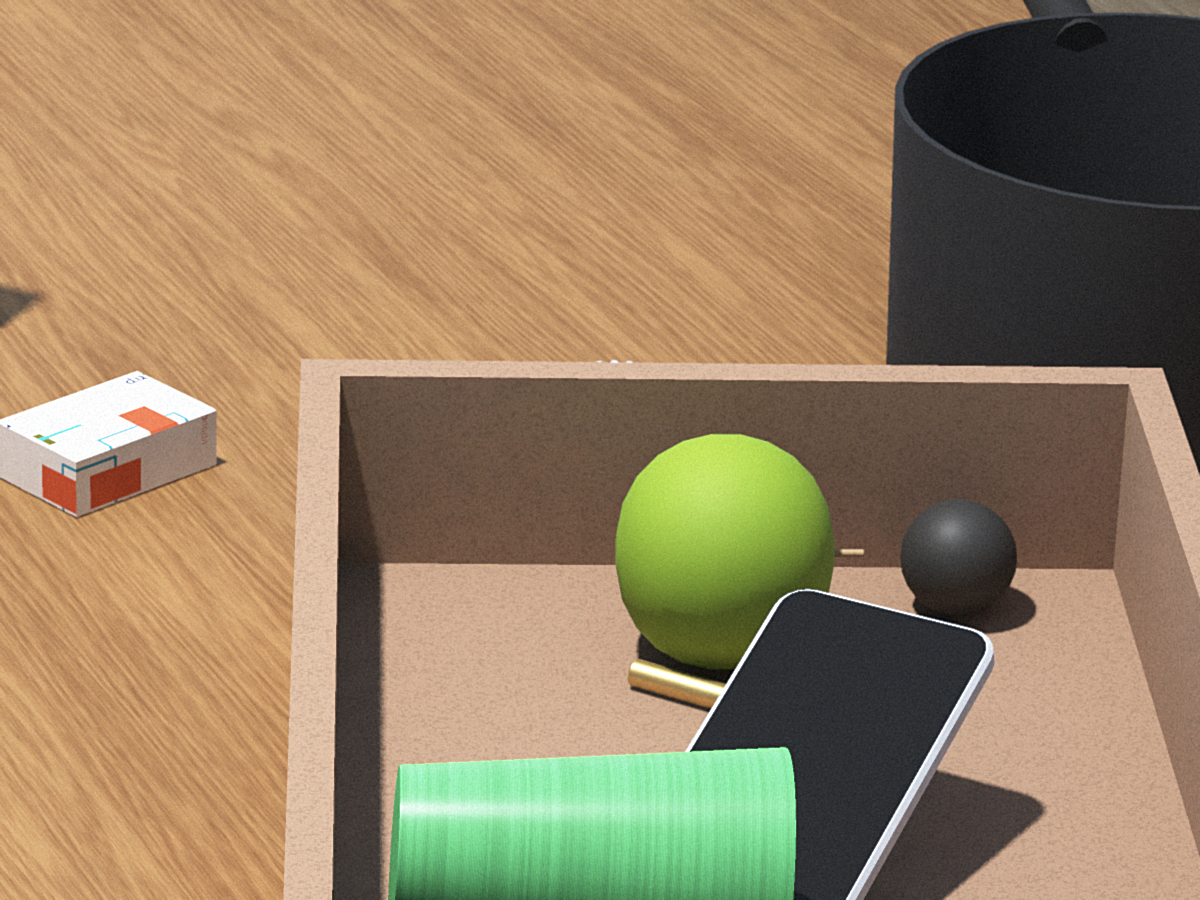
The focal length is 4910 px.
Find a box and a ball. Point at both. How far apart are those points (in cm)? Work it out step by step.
Box: pixel (107, 443), depth: about 175.3 cm
Ball: pixel (958, 557), depth: about 167.3 cm
Offset across the image: about 30.0 cm
Depth offset = 175.3 - 167.3 = 8.0 cm
Distance = sqrt(offset across the image^2 + depth offset^2) = sqrt(30.0^2 + 8.0^2) = 31.0 cm
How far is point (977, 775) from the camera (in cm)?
159.5
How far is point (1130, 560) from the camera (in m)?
1.695
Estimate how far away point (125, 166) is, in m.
2.050
